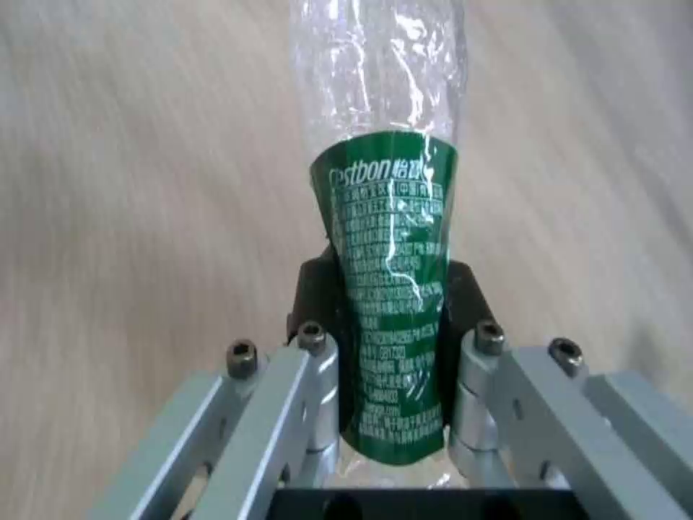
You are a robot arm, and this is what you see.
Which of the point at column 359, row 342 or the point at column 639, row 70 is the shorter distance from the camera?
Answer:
The point at column 359, row 342.
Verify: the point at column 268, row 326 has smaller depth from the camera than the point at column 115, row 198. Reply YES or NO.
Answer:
NO.
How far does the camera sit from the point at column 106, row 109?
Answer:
24.9 centimeters.
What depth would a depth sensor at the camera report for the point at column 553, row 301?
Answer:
48.3 centimeters.
